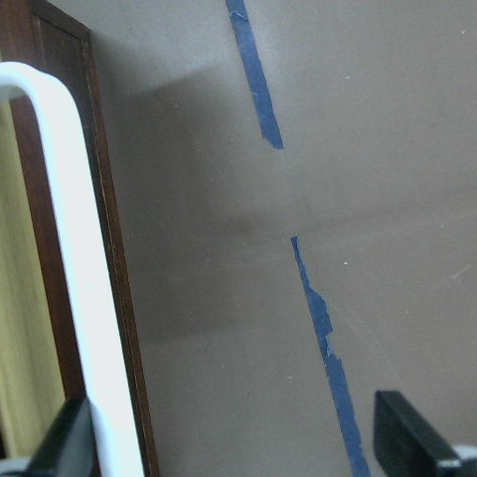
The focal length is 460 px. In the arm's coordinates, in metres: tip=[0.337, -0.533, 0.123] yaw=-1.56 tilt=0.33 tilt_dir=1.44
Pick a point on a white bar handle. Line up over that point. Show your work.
White bar handle: at (1, 81)
Where the gripper would land: (283, 326)
Error right in the image ≈ -0.066 m
Error up in the image ≈ 0.111 m
Image right, in the arm's axes = (cos(yaw), sin(yaw)) = (cos(-1.56), sin(-1.56)) = (0.011, -1.000)
Image up, in the arm's axes = (-sin(yaw), cos(yaw)) = (1.000, 0.011)
Move = error right × image right + error up × image up = -0.066 × (0.011, -1.000) + 0.111 × (1.000, 0.011) = (0.110, 0.067) m
Target = tip + move = (0.337, -0.533) + (0.110, 0.067) = (0.447, -0.466) m
Distance to move = √(0.110² + 0.067²) = 0.129 m
Already lined up (within 0.02 m)? 0.129 ≥ 0.02, so no
